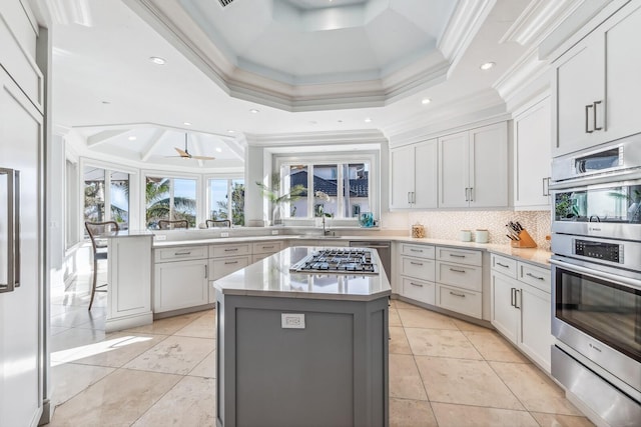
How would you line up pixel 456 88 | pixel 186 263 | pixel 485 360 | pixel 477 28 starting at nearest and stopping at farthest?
pixel 477 28
pixel 485 360
pixel 456 88
pixel 186 263

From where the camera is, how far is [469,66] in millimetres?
2699

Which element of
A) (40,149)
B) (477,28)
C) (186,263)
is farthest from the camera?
(186,263)

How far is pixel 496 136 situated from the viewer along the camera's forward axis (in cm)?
339

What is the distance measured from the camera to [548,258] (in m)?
2.45

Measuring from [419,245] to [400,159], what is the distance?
140cm

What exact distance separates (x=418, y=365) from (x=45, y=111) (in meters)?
3.28

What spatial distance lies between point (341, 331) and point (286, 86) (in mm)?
3101

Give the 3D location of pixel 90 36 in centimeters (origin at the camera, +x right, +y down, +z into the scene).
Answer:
(-172, -133, 219)

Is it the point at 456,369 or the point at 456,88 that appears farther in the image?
the point at 456,88

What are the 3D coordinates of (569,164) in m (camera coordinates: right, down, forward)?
(1.49, -0.29, 1.74)

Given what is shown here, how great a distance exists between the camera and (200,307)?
12.8 ft

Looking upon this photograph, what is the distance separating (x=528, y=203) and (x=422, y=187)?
1455 millimetres

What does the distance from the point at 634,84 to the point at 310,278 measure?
1.83m

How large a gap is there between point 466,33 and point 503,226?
2.37m

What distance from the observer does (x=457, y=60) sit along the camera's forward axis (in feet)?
8.57

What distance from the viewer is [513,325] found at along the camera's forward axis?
273 centimetres

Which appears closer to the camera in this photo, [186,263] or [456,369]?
[456,369]

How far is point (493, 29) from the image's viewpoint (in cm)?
215

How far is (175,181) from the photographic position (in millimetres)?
8461

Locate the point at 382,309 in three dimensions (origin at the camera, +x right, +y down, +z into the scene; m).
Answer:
(0.30, 0.48, 1.44)

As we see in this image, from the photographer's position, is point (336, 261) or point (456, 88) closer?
point (336, 261)

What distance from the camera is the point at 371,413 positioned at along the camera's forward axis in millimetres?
1372
